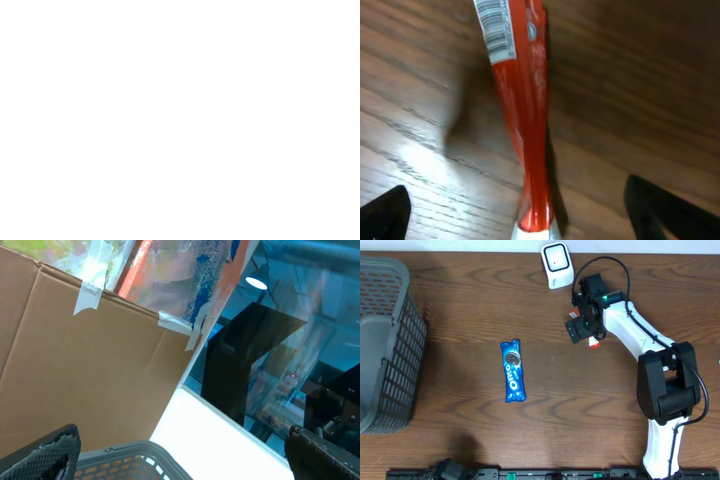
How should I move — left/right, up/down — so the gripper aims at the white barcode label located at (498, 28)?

0.006 metres to the left, 0.067 metres up

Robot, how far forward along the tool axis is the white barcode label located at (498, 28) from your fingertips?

about 0.036 metres

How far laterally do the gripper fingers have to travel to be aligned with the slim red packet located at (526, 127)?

0.008 metres to the right

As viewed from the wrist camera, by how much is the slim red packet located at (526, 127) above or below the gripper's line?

0.022 metres up

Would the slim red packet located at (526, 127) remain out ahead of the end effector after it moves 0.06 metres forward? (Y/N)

N

